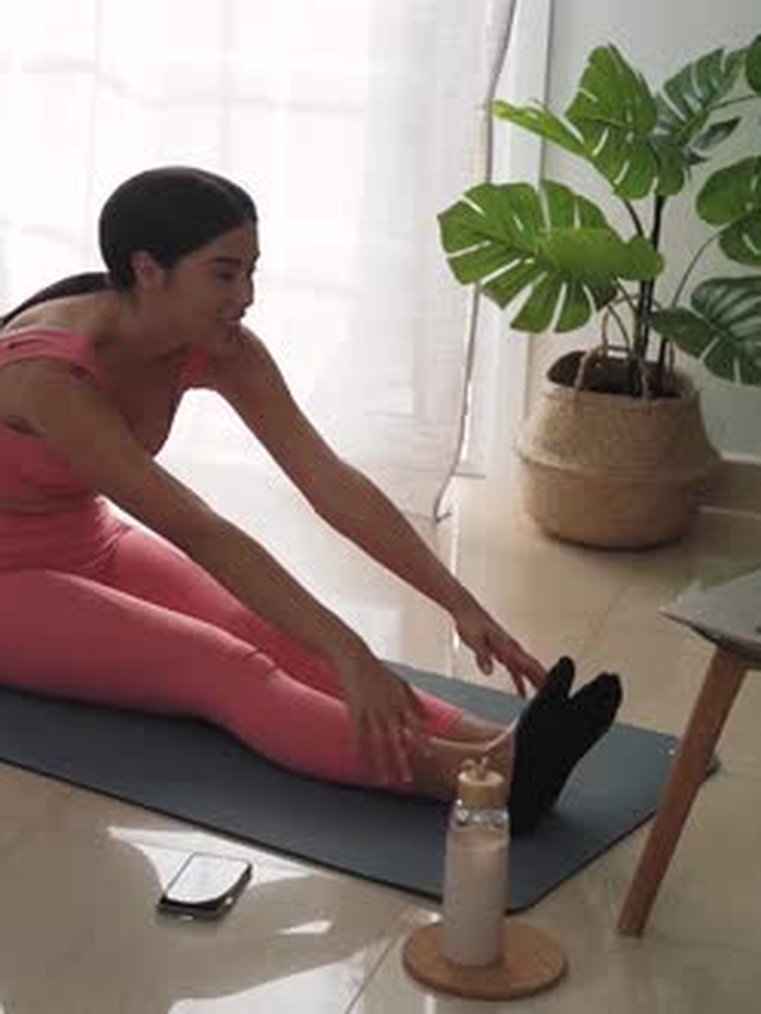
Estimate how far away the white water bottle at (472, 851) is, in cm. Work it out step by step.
Edge pixels: (482, 761), (472, 967)
Physical size ≈ 23.0 cm
Apparent size = √((482 − 472)² + (967 − 761)²) = 206 px
Focal length ≈ 2450 px
Depth = focal length × physical size ÷ apparent size = 2450 × 23.0 ÷ 206 = 273.5 cm
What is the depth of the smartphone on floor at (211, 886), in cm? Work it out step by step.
Edge pixels: (163, 886), (247, 886)
Physical size ≈ 10.0 cm
Apparent size = 247 − 163 = 84 px
Depth = focal length × physical size ÷ apparent size = 2450 × 10.0 ÷ 84 = 291.7 cm
